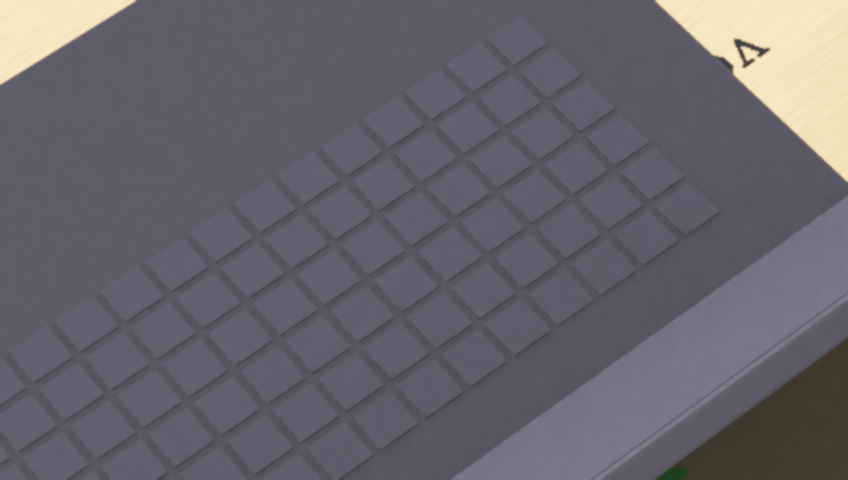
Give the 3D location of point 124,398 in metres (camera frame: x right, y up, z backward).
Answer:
(-0.101, -0.054, -0.910)

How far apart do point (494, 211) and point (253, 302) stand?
90 mm

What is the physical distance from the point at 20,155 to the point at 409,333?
160 mm

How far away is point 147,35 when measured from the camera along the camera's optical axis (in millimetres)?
993

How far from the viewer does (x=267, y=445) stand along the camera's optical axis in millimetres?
898

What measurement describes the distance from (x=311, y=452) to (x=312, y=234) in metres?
0.086

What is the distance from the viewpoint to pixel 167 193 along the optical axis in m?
0.955

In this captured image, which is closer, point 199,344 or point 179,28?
point 199,344

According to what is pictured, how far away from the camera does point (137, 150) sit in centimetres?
96.6

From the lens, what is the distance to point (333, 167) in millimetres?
958

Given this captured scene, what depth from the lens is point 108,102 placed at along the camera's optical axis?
38.49 inches

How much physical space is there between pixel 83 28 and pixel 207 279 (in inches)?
5.20

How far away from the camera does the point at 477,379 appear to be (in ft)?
2.978

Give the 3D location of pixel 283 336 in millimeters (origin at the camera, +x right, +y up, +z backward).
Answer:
(-48, -33, -921)

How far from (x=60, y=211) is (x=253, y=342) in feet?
0.296

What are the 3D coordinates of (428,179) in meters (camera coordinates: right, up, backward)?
(0.002, 0.021, -0.953)

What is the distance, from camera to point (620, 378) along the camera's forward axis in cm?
85.1

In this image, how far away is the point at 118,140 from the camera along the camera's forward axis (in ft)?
3.177

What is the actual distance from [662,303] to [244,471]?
0.154m

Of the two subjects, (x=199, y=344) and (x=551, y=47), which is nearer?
(x=199, y=344)
